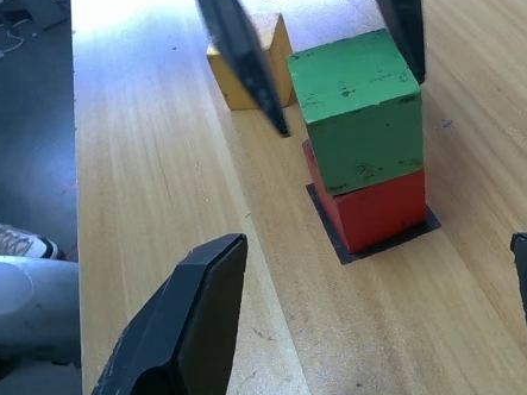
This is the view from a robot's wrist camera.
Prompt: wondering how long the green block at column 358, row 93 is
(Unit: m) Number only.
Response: 0.05

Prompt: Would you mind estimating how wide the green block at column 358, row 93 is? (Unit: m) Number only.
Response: 0.04

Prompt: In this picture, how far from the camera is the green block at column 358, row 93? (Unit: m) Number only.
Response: 0.16

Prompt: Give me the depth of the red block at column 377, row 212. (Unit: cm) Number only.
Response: 20

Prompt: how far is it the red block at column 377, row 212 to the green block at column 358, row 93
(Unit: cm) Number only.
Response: 6

